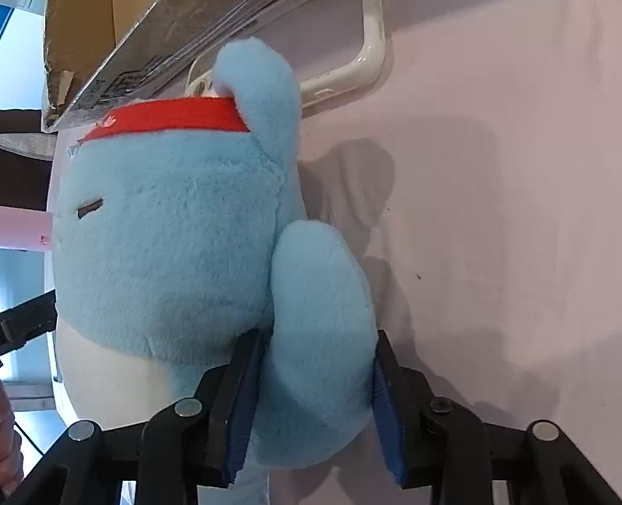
1. Which is the closer of the two, the spot at 595,196 or the spot at 298,489?
the spot at 595,196
2. Work out how far the spot at 151,370 is from the spot at 209,156.
6.4 cm
3. Distance from the spot at 584,350 to the spot at 565,190?
4.6 cm
